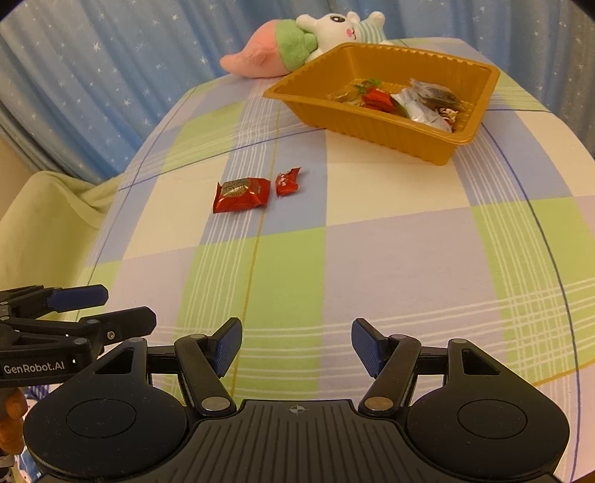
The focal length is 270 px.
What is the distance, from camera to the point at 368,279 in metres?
0.230

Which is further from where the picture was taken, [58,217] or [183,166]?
[58,217]

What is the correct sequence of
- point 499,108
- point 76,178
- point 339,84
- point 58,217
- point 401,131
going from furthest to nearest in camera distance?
point 76,178 → point 58,217 → point 339,84 → point 499,108 → point 401,131

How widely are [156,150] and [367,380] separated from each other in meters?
0.570

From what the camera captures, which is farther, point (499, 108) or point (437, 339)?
point (499, 108)

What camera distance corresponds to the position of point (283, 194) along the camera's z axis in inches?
12.12

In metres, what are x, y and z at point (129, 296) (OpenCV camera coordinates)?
(-0.215, 0.050, 0.311)

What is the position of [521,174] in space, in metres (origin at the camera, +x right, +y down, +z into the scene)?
(0.255, -0.094, 0.228)

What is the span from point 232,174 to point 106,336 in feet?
0.951

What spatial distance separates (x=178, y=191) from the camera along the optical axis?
1.288 ft

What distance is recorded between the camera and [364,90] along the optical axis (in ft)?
1.217

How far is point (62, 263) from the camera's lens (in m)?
0.926

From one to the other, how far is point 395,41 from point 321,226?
609mm

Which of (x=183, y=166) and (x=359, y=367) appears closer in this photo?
(x=359, y=367)

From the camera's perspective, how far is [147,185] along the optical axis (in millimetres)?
441

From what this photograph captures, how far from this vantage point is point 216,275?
0.928ft

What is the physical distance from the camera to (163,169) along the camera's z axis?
450 mm

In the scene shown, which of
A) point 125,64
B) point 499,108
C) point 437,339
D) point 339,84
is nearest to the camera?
point 437,339

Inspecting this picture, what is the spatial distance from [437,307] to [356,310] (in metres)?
0.066

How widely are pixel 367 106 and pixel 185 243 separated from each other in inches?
11.76

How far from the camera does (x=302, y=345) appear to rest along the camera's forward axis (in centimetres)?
21.7

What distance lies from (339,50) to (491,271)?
16.35 inches

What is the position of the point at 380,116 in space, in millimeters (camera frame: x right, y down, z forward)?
(82, -138, 239)
